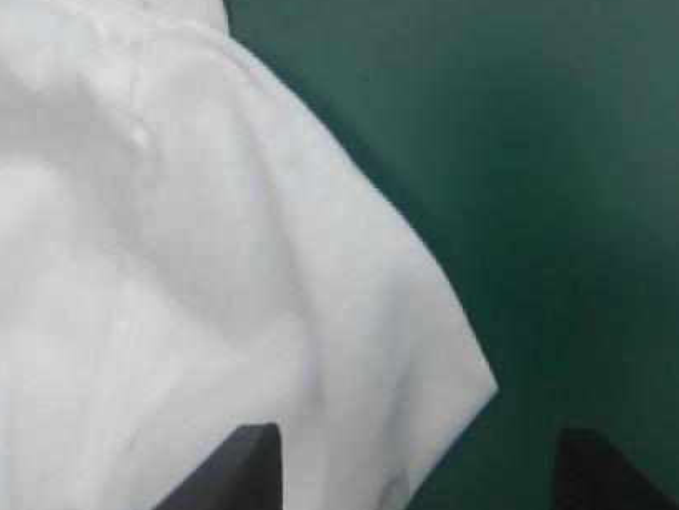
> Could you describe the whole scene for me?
Soft white cloth with gentle folds and a stitched-looking seam fills the left side of the view, narrowing to a corner toward the right. It rests on a plain dark green surface. Two dark gripper fingers are visible along the bottom edge.
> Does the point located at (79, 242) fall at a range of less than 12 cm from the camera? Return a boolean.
false
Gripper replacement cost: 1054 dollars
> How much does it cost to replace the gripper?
Replacing the gripper costs 1054 dollars.
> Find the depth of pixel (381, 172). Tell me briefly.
Estimated at 17.9 cm.
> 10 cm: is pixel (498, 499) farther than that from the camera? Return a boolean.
true
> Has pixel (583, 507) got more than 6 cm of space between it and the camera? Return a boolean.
true
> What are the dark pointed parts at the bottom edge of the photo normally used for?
Gripping and holding things
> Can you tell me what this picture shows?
A piece of white fabric lies on a dark green surface, with two dark gripper fingertips poking in at the bottom.
